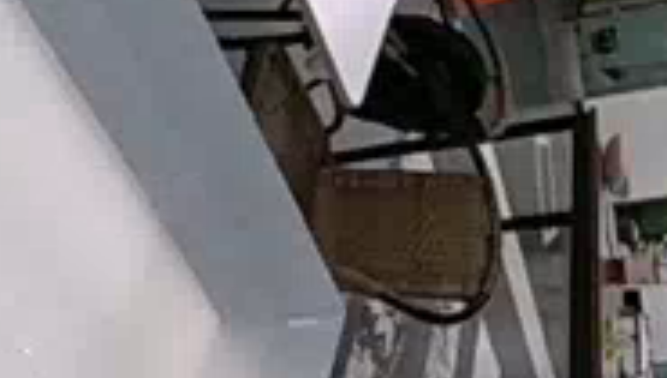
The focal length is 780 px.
Q: Which has more distance from the camera: pixel [582, 84] or pixel [77, 239]?
A: Pixel [582, 84] is further away.
Q: What is the depth value of pixel [394, 257] in m?
A: Pixel [394, 257] sits about 1.58m away.
Q: For my depth test, please say which of pixel [131, 365] and pixel [427, 203] is the farther object.
A: pixel [427, 203]
Q: Kindly provide the distance between pixel [77, 239] and pixel [582, 84]. Measure in m.
A: They're about 9.20m apart.
